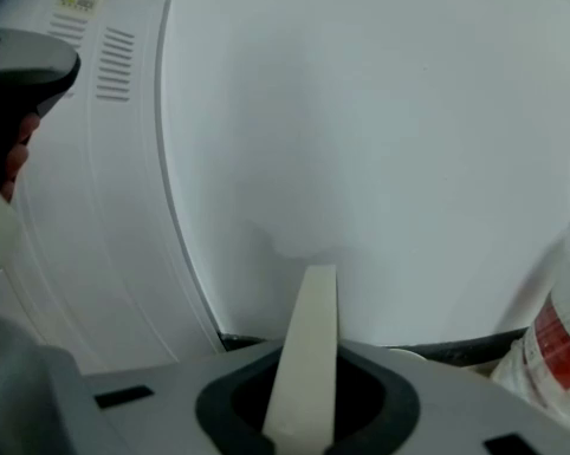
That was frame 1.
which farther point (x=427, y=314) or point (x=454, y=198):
point (x=427, y=314)
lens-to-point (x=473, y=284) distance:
168 mm
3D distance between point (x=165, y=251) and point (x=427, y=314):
424 mm
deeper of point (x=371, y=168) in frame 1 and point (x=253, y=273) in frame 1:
point (x=253, y=273) in frame 1
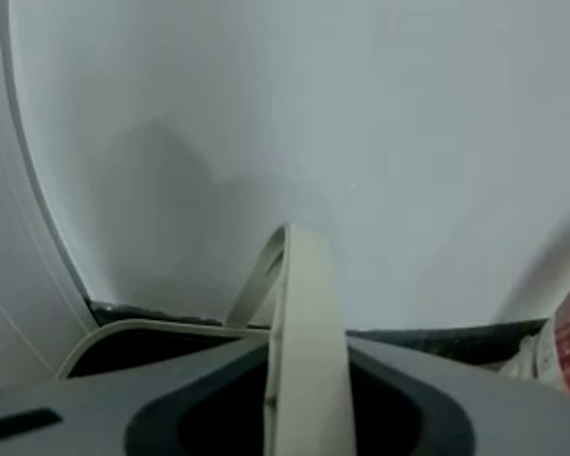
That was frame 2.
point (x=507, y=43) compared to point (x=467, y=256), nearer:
point (x=507, y=43)
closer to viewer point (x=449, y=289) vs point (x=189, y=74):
point (x=189, y=74)
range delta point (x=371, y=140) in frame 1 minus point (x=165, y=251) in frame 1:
-88 mm
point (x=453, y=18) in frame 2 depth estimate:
135 mm
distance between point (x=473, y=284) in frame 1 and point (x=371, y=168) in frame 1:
234 mm
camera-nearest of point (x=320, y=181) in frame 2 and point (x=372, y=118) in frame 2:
point (x=372, y=118) in frame 2
